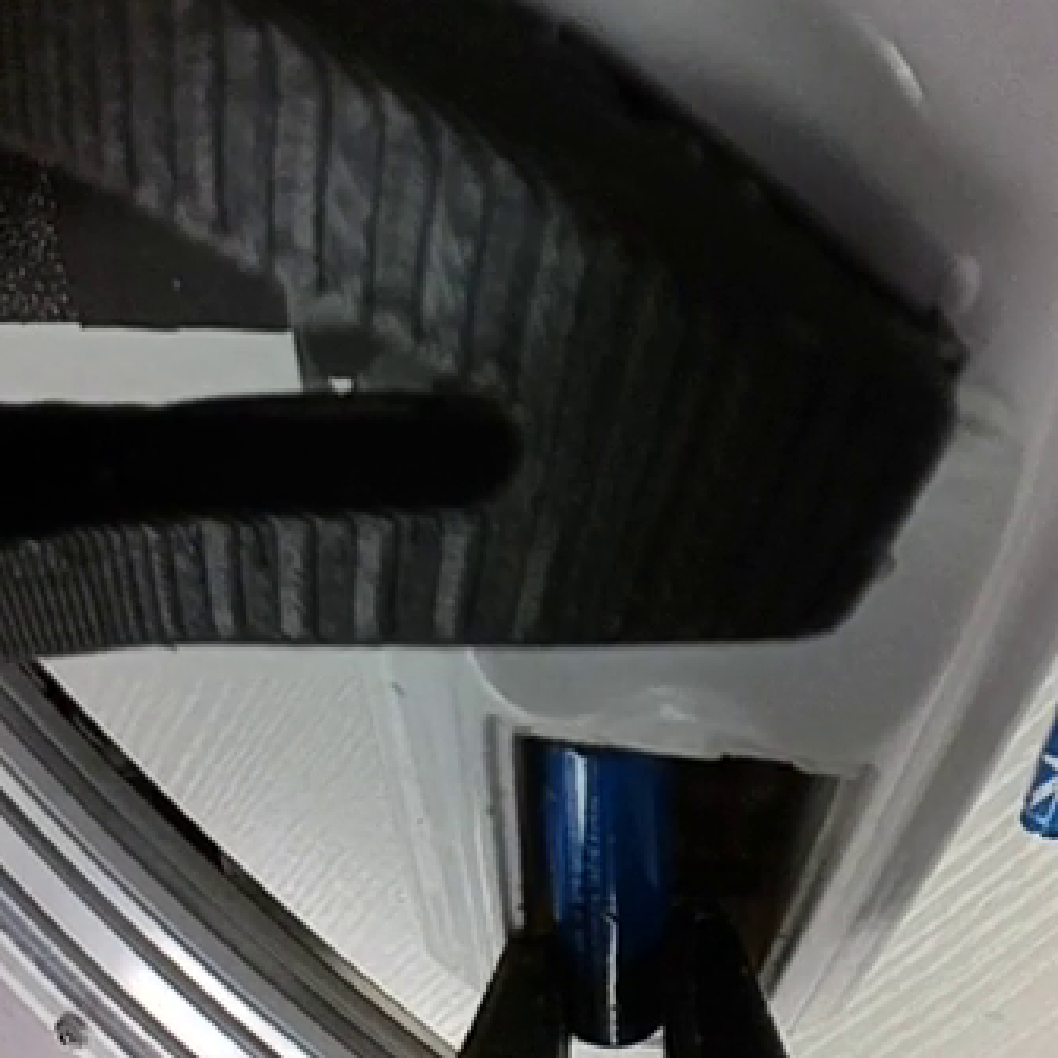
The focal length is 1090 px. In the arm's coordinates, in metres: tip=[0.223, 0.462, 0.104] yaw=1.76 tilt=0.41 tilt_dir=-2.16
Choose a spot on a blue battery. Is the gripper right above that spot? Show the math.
Blue battery: pixel (604, 879)
Going straight down, the gripper lands at: (611, 978)
Offset right in the image ≈ 0.002 m
Offset up in the image ≈ 0.018 m
Image right, in the arm's axes = (cos(yaw), sin(yaw)) = (cos(1.76), sin(1.76)) = (-0.188, 0.982)
Image up, in the arm's axes = (-sin(yaw), cos(yaw)) = (-0.982, -0.188)
Move = offset right · image right + offset up · image up = 0.002 · (-0.188, 0.982) + 0.018 · (-0.982, -0.188) = (-0.018, -0.001) m
New position = tip + move = (0.223, 0.462) + (-0.018, -0.001) = (0.205, 0.461) m
Distance to move = √((-0.018)² + (-0.001)²) = 0.018 m
Lined up (within 0.02 m)? 0.018 < 0.02, so yes
